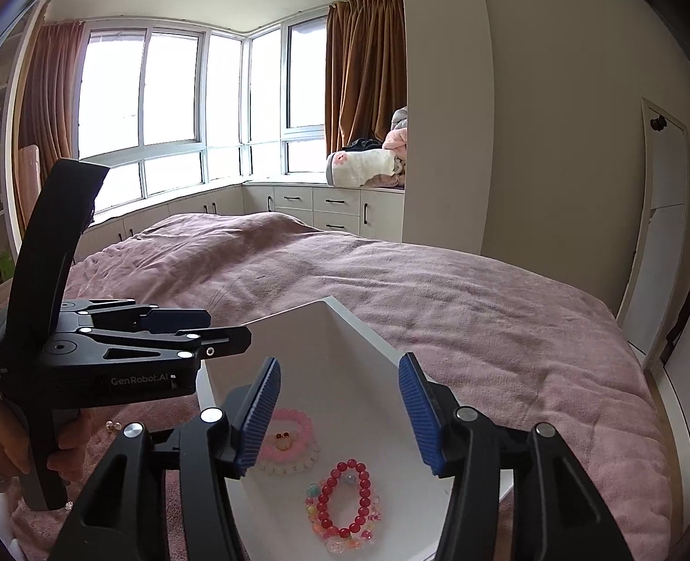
The distance between the camera and the spot at pixel (536, 272) comes out to 107.1 centimetres.
The nearer to the camera, of the spot at pixel (229, 154) and the spot at pixel (276, 79), is the spot at pixel (276, 79).
Measured in 3D, the distance from the spot at pixel (462, 153) to the spot at pixel (276, 79) is 225.3 centimetres.
The spot at pixel (192, 427) sits 6.7 centimetres from the camera.
Out of the spot at pixel (111, 196) and the spot at pixel (462, 153), closest to the camera is the spot at pixel (462, 153).
The z-distance from the camera to the spot at pixel (513, 360) is 34.2 centimetres.
Going straight from the spot at pixel (192, 427) to the spot at pixel (513, 360) covers 40.8 centimetres.
